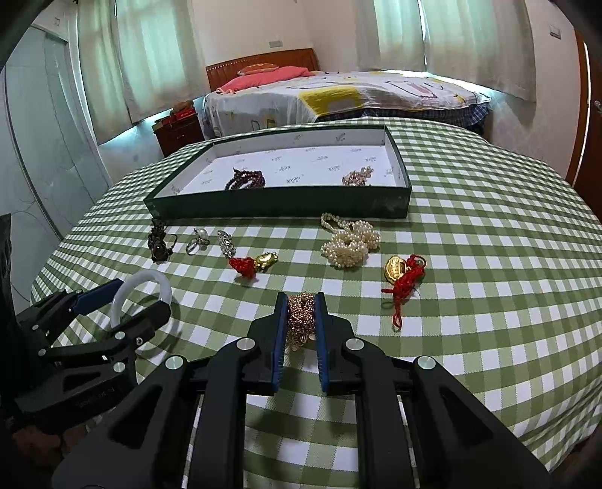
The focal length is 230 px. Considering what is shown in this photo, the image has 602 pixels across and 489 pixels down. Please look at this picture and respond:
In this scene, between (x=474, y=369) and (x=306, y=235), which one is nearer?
(x=474, y=369)

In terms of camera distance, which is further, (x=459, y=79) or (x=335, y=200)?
(x=459, y=79)

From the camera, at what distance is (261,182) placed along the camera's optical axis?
0.965ft

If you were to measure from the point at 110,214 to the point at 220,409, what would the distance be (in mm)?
504

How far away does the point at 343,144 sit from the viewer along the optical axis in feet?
1.203

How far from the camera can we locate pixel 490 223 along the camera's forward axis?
186 mm

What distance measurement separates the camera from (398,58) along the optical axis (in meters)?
1.326

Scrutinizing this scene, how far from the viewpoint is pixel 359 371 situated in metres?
0.065

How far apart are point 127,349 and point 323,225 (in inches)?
7.35

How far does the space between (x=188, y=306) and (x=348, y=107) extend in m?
0.728

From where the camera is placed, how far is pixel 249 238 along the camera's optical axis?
22.4cm

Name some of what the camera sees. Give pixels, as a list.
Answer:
- pearl necklace (349,241)
- gold chain (301,320)

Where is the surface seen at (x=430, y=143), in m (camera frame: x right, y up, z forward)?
(0.238, 0.181, 0.350)

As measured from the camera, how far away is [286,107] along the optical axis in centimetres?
65.3

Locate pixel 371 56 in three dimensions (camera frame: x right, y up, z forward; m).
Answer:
(0.650, 1.715, 1.558)

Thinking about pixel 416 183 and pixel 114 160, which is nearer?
pixel 416 183

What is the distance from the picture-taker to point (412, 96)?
75.8cm

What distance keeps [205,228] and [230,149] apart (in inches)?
9.37
